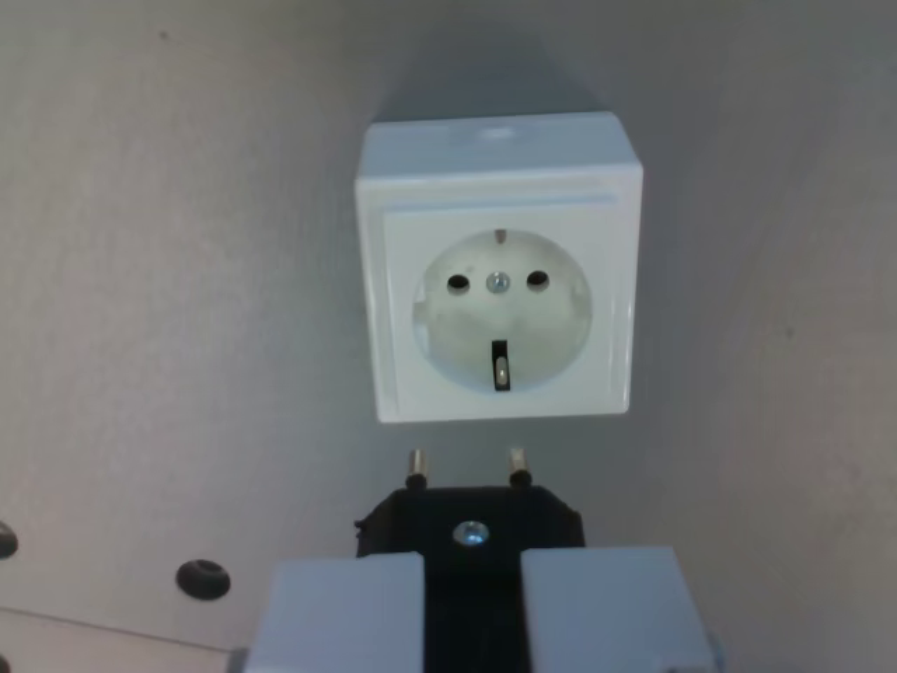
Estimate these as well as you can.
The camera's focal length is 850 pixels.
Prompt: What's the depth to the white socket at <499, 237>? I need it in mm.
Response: 182mm.

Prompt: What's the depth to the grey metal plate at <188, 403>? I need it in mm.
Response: 257mm.

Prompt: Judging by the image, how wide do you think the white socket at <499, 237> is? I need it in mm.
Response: 58mm.

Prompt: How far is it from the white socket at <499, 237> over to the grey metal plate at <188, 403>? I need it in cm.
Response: 12.4cm.

